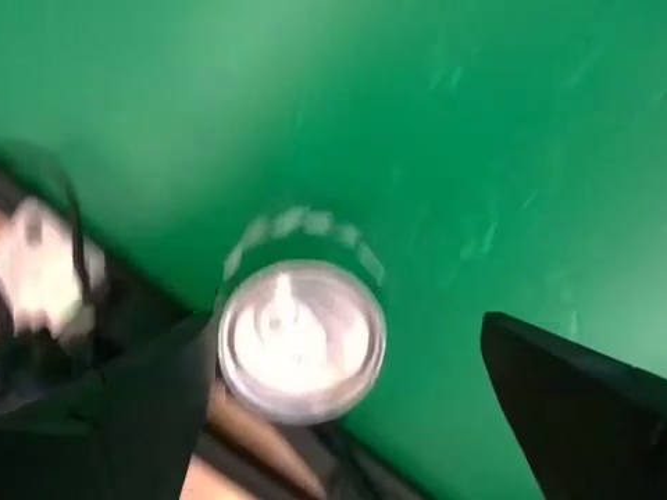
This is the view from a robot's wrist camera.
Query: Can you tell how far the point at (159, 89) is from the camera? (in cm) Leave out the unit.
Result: 23
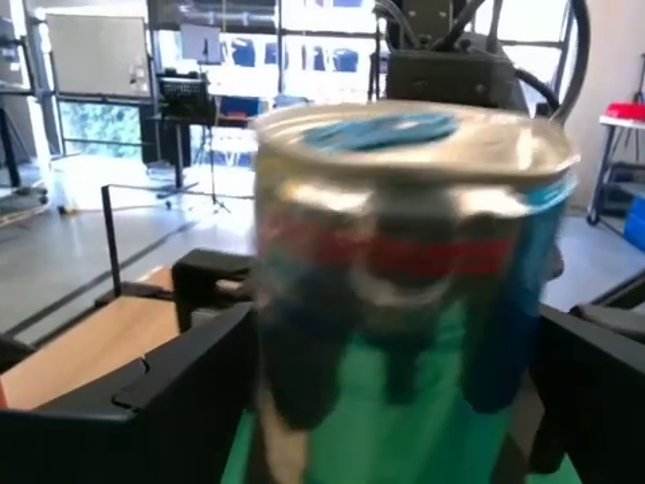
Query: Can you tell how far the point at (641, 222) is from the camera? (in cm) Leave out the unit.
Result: 295
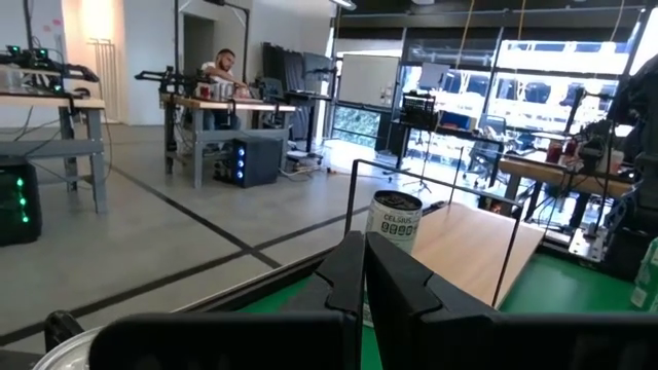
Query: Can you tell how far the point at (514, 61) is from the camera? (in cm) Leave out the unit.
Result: 404
